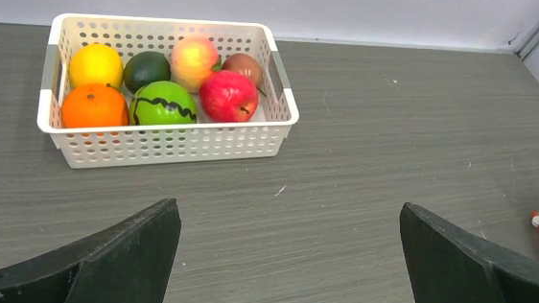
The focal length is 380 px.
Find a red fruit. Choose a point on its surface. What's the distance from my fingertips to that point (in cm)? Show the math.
Where the fingertips would meet: pixel (289, 208), depth ≈ 14.9 cm
Red fruit: pixel (227, 94), depth ≈ 49.8 cm
Forward = object depth - fingertip depth = 49.8 - 14.9 = 34.9 cm
Right of the fingertips ≈ -8.6 cm
Down from the fingertips ≈ -11.2 cm
Straight-line distance = √(forward² + right² + down²) = √(34.9² + (-8.6)² + (-11.2)²) = 37.6 cm
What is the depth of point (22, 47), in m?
0.554
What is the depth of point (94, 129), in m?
0.403
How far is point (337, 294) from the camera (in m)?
0.450
